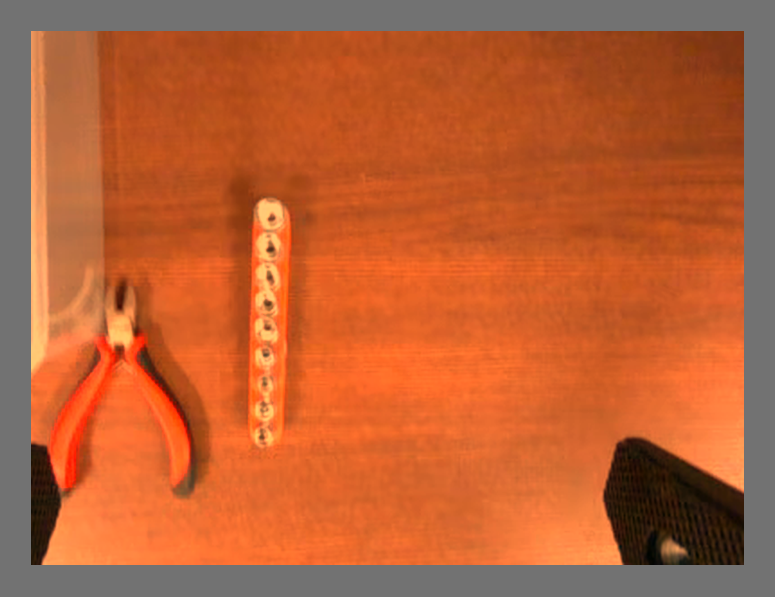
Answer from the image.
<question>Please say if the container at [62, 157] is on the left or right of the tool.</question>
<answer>left</answer>
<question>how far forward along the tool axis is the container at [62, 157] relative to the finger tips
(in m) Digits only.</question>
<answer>0.161</answer>
